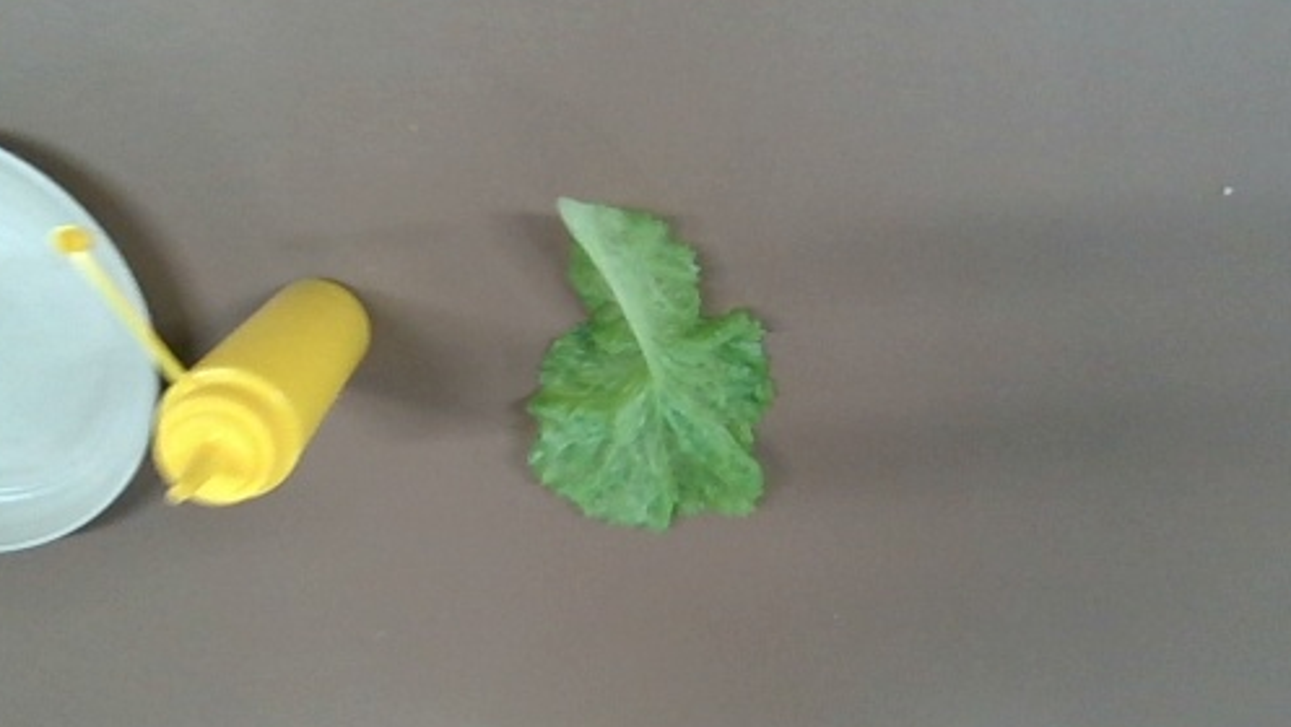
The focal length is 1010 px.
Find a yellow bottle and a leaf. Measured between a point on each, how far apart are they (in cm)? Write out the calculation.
Yellow bottle: pixel (240, 416), depth ≈ 32.1 cm
Leaf: pixel (655, 390), depth ≈ 45.1 cm
Difference across the image ≈ 14.2 cm
Depth difference = 45.1 - 32.1 = 13.0 cm
Total distance = sqrt(difference across the image^2 + depth difference^2) = sqrt(14.2^2 + 13.0^2) = 19.3 cm
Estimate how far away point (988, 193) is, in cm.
44.5
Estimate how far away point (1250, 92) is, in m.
0.431
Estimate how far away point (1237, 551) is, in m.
0.508
